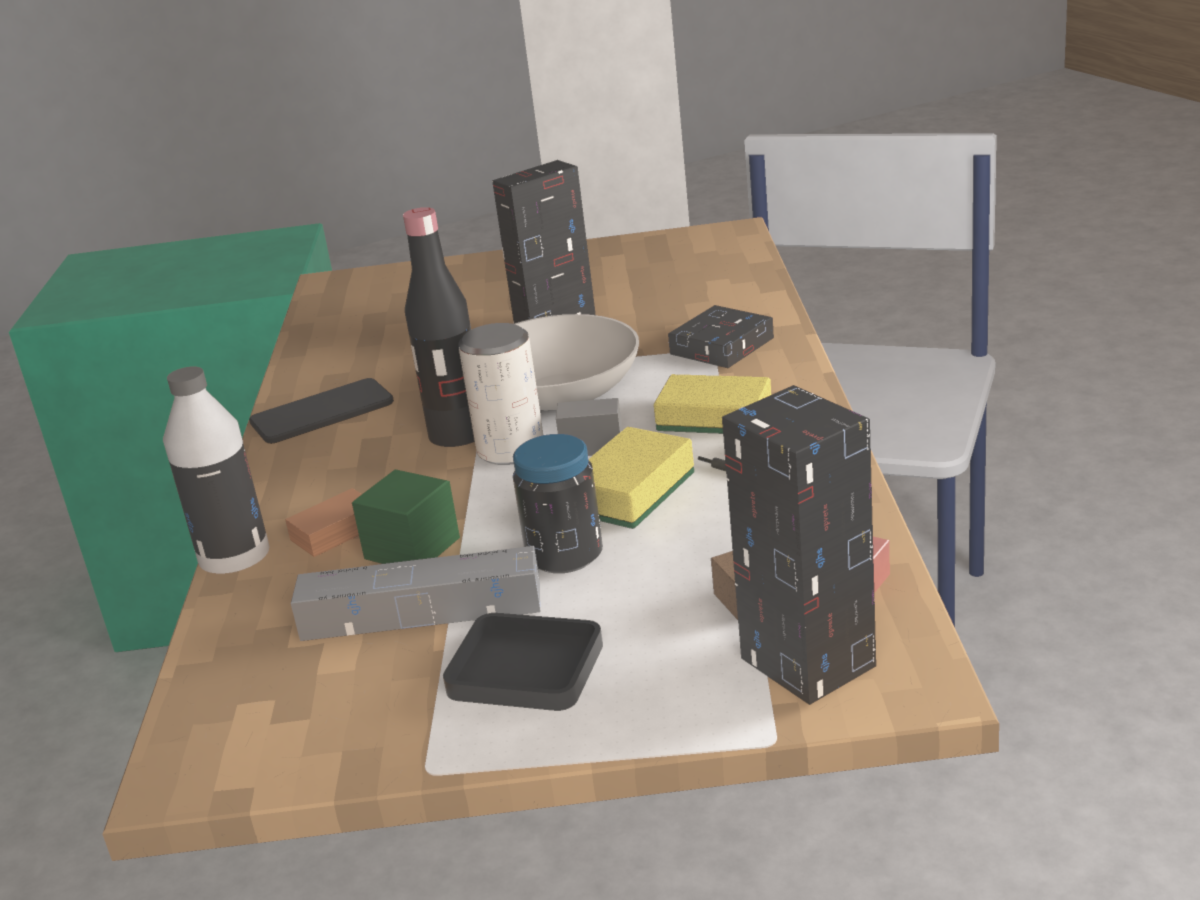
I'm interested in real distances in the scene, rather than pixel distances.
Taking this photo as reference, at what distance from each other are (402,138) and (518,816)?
294.0 centimetres

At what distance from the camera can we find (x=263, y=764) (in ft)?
3.385

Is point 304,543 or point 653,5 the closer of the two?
point 304,543

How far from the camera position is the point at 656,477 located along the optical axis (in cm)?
127.0

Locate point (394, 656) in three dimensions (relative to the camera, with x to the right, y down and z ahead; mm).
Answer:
(-160, 161, 1130)

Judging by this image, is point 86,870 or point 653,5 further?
point 653,5

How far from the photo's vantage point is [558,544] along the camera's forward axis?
3.886ft

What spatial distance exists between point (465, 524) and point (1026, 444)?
2151 millimetres

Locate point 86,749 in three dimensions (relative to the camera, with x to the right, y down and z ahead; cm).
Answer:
(-91.5, 53.4, 258.8)

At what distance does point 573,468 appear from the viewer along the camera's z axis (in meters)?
1.162

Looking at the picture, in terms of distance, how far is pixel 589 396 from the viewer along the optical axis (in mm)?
1438

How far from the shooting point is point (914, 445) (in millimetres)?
2285

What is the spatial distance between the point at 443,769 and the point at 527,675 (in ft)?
0.358

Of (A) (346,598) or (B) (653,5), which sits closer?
(A) (346,598)

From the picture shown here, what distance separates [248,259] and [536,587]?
1.736m

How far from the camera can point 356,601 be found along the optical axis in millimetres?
1144

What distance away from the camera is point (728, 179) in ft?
16.369
